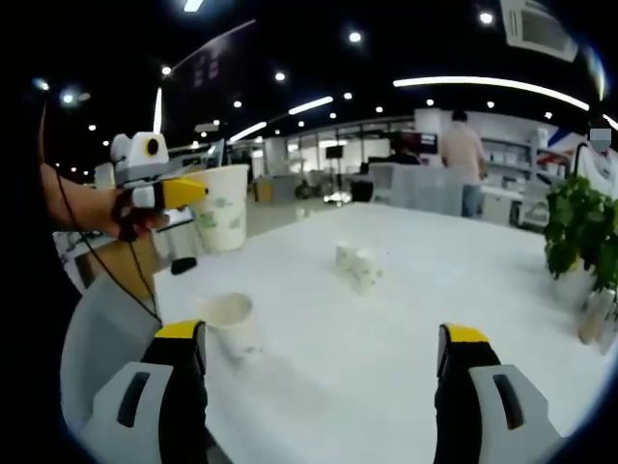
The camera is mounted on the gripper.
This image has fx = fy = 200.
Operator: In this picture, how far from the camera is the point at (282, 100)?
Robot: That's 158.5 in.
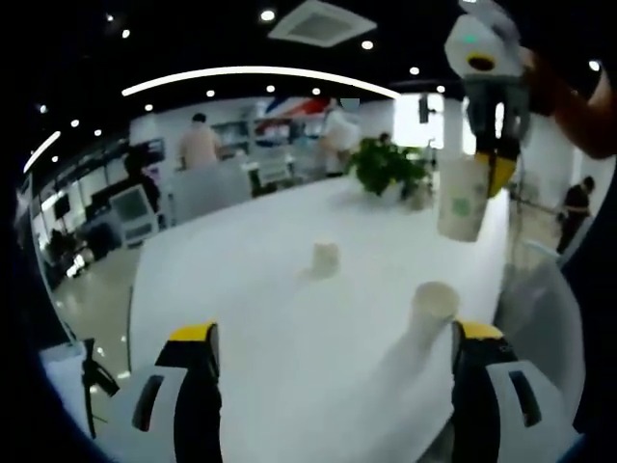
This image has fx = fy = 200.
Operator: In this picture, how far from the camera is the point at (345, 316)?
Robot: That's 14.3 in.
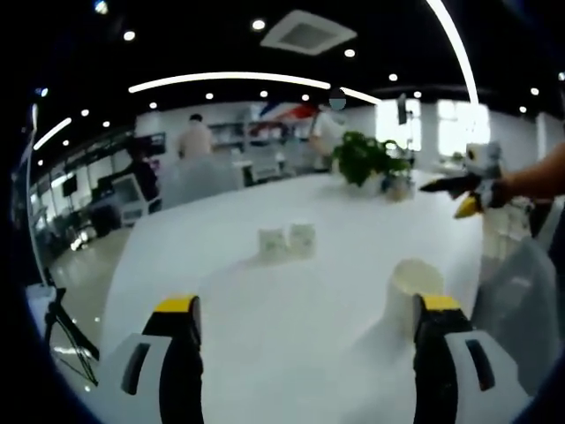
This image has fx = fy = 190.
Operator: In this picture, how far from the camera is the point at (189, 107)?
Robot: That's 144.3 in.
